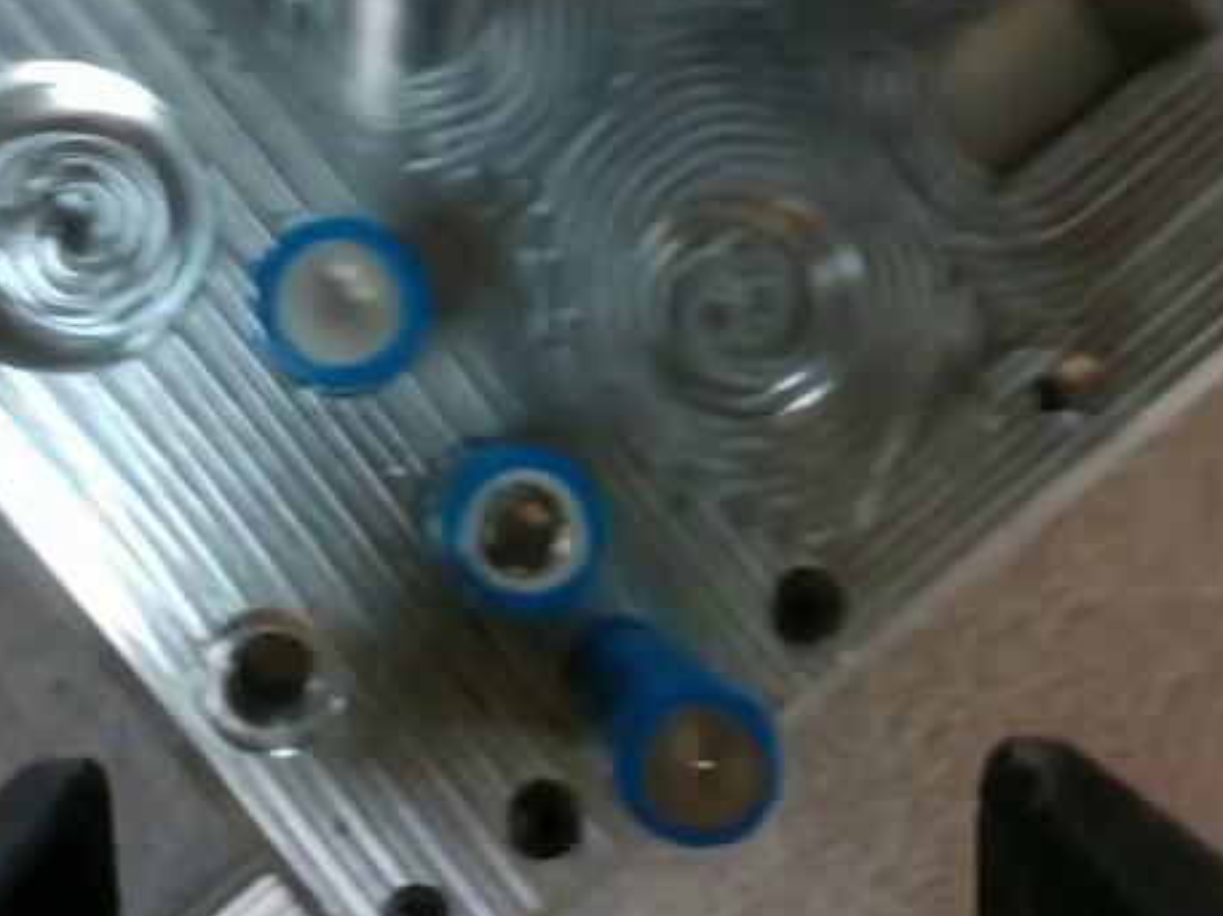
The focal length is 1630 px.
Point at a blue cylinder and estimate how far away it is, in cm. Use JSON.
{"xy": [694, 740], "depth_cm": 19.5}
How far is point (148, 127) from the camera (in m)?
0.220
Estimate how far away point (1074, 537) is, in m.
0.284
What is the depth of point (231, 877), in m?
0.273
